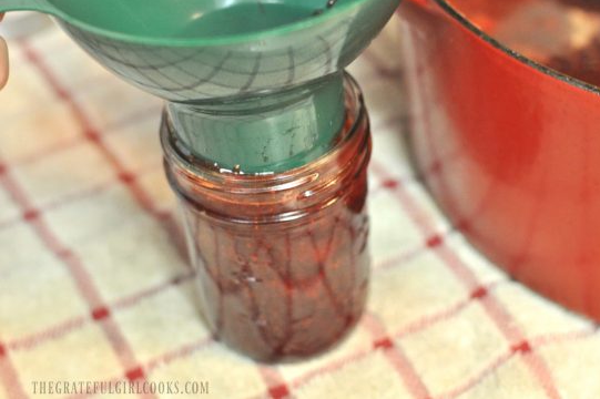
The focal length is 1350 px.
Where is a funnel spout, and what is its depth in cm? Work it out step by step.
Location: (261, 126)
Endpoints: (176, 140), (343, 115)
Apparent size = sqrt((343 - 176)^2 + (140 - 115)^2) = 169 px
Real size ≈ 5.5 cm
Depth = focal length * real size / apparent size = 1350 * 5.5 / 169 = 43.9 cm
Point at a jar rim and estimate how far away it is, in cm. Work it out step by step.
Location: (271, 177)
Endpoints: (184, 173), (362, 126)
Apparent size = sqrt((362 - 184)^2 + (173 - 126)^2) = 184 px
Real size ≈ 6.2 cm
Depth = focal length * real size / apparent size = 1350 * 6.2 / 184 = 45.5 cm
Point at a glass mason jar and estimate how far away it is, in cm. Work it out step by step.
Location: (281, 244)
Endpoints: (263, 359), (347, 75)
Apparent size = sqrt((347 - 263)^2 + (359 - 75)^2) = 296 px
Real size ≈ 10.4 cm
Depth = focal length * real size / apparent size = 1350 * 10.4 / 296 = 47.4 cm
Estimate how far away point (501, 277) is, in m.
0.54
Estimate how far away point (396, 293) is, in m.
0.54
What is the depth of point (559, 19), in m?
0.59
